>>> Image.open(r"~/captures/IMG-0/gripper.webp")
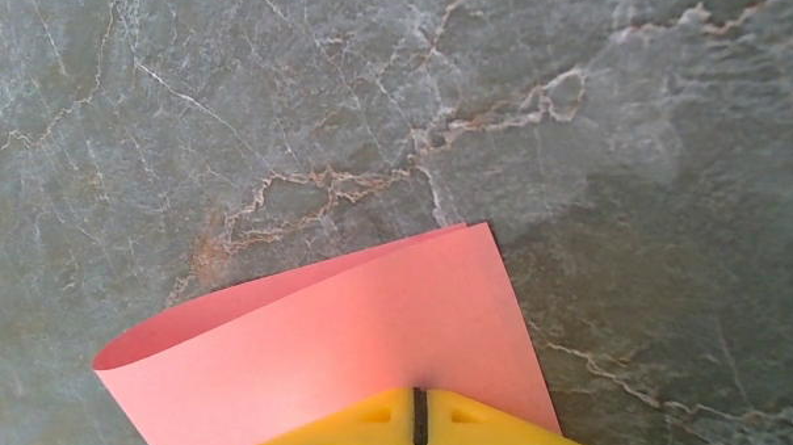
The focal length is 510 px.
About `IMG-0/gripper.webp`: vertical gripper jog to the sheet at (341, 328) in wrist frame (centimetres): up 1.7
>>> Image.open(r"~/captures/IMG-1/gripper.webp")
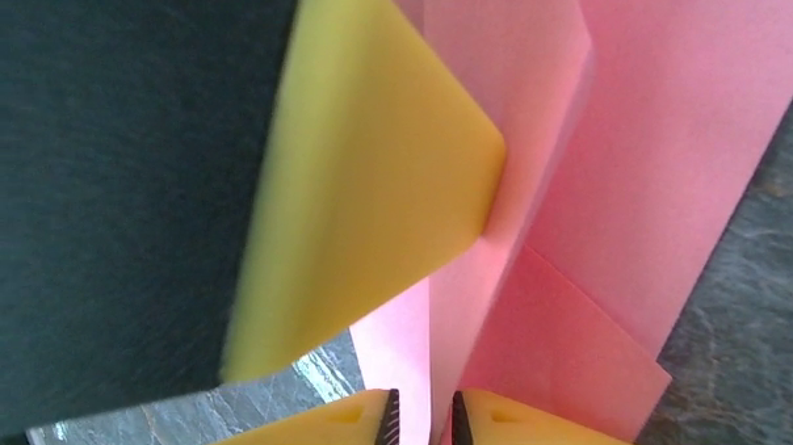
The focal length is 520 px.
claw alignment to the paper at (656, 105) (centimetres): right 3.5, up 5.4
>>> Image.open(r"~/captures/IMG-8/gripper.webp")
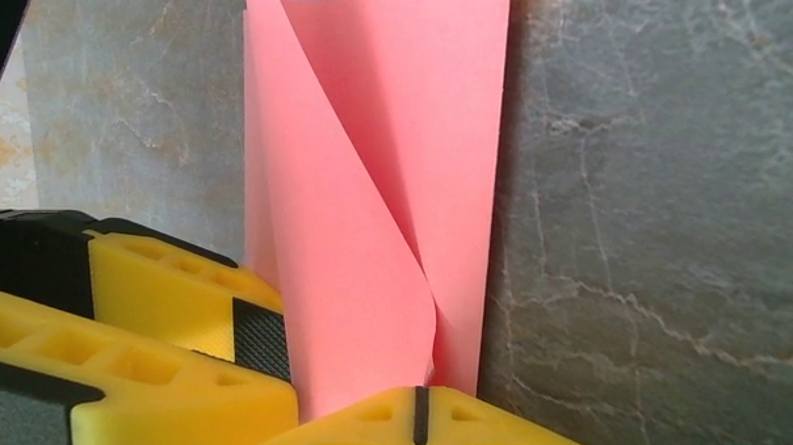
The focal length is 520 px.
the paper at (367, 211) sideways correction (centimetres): left 1.2
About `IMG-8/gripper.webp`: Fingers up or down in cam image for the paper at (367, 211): up
